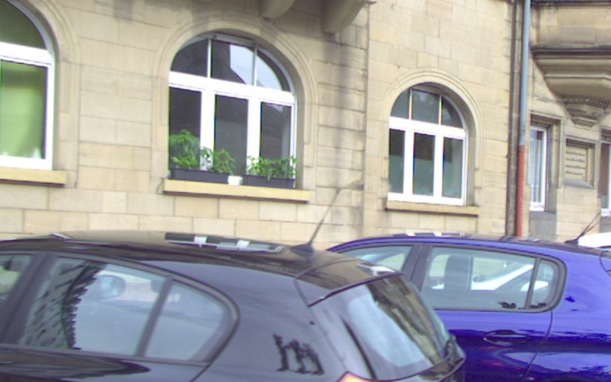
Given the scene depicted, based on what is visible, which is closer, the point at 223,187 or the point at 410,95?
the point at 223,187

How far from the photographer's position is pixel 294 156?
1021 centimetres

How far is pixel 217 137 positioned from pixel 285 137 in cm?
131

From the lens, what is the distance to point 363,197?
10.9m

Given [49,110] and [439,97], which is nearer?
[49,110]

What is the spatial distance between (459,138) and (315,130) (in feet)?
12.9

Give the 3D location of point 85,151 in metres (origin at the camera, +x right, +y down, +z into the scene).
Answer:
(-2.46, -0.41, 8.50)

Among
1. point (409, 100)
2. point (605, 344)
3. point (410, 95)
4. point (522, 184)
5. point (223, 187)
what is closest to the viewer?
point (605, 344)

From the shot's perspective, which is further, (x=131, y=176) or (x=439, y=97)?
(x=439, y=97)

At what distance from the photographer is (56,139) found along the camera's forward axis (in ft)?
27.4

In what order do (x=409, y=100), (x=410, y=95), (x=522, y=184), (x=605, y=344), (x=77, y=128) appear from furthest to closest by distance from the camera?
(x=409, y=100), (x=522, y=184), (x=410, y=95), (x=77, y=128), (x=605, y=344)

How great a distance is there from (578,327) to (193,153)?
593cm

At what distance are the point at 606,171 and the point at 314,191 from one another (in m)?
8.57

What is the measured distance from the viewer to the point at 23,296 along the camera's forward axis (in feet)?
9.94

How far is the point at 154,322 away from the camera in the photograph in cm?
277

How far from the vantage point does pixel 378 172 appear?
1156cm

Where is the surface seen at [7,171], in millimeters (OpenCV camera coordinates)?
(-3113, -190, 7943)

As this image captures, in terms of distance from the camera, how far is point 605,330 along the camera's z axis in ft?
14.0

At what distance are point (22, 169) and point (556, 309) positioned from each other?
19.2 feet

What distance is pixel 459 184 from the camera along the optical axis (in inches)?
518

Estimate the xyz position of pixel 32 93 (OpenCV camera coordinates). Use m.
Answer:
(-3.09, -1.05, 8.68)

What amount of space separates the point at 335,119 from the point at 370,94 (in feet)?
3.84

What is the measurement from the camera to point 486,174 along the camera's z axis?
13031 millimetres
